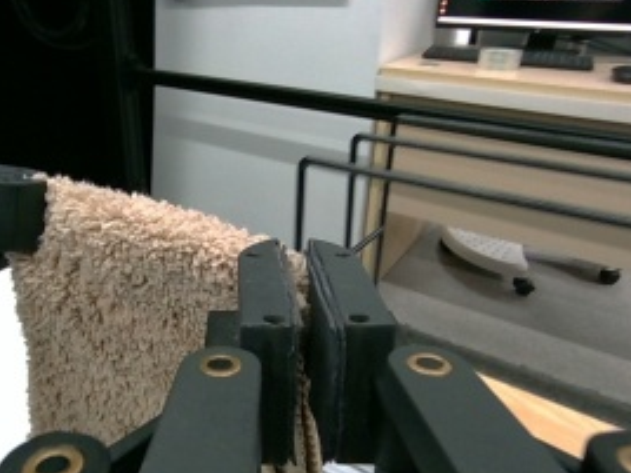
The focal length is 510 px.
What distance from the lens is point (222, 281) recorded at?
4.61 inches

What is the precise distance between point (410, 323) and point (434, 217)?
0.338m

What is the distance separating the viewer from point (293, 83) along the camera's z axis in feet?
5.074

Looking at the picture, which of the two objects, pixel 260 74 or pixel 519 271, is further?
pixel 519 271

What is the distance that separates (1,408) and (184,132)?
5.008 ft

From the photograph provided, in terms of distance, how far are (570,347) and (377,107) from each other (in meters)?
0.948

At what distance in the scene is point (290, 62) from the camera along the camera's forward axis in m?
1.524

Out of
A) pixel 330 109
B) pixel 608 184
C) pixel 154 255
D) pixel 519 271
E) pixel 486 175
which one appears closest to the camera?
pixel 154 255

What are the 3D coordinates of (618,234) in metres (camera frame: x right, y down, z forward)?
(0.717, -0.004, 1.324)

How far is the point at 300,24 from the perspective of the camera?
57.86 inches

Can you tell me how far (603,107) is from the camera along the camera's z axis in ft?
3.920

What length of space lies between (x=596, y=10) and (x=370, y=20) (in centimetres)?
62.8

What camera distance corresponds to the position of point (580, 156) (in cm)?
129.4

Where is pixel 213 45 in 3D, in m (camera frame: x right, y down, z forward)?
(-0.331, -0.613, 1.627)

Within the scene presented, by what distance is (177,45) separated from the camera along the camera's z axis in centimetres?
169.4

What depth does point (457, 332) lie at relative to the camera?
1594 mm

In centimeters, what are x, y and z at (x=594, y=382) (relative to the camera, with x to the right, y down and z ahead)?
(72.7, 38.6, 143.7)

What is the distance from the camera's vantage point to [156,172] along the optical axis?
1.961 metres

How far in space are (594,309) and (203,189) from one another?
1.372 m

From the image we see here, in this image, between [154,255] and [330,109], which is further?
[330,109]

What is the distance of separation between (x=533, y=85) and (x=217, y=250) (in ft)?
4.315

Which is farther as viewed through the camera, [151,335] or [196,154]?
[196,154]

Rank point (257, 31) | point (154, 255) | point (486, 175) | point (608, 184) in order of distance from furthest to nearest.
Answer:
point (257, 31) > point (486, 175) > point (608, 184) > point (154, 255)
